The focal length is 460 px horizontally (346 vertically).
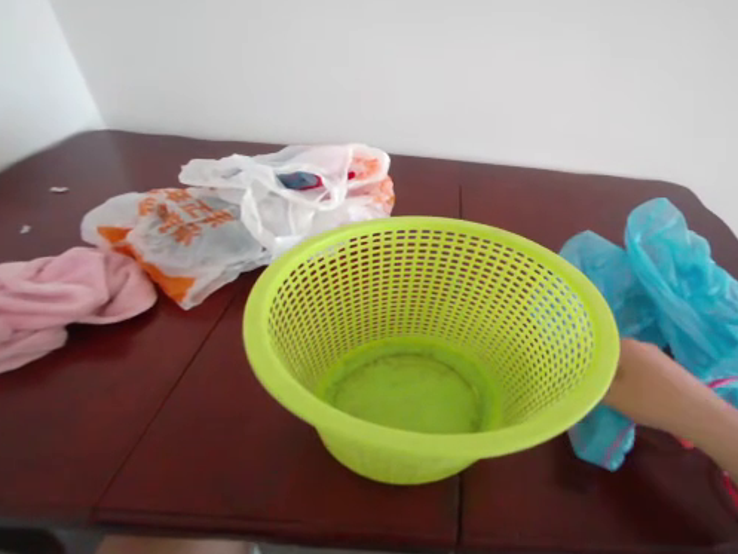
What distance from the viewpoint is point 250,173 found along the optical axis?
0.588 m

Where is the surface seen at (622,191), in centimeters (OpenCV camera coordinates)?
(58.5, -25.7, 97.8)

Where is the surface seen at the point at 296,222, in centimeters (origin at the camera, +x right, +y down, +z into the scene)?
(-9.1, -9.3, 59.3)

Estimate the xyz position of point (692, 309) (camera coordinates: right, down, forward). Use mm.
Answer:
(407, 58, 551)

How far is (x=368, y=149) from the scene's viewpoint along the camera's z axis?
618 millimetres

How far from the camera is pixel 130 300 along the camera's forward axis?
0.593 m

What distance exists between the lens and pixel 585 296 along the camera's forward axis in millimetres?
354

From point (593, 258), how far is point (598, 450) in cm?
35.8

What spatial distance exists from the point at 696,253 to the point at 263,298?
2.037 feet

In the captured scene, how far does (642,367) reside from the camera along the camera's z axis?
0.419 meters

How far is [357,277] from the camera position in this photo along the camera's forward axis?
442 millimetres

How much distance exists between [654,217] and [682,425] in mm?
389

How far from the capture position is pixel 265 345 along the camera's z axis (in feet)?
1.002

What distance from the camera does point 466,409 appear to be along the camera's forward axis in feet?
1.669

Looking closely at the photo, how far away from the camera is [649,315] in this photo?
597 millimetres
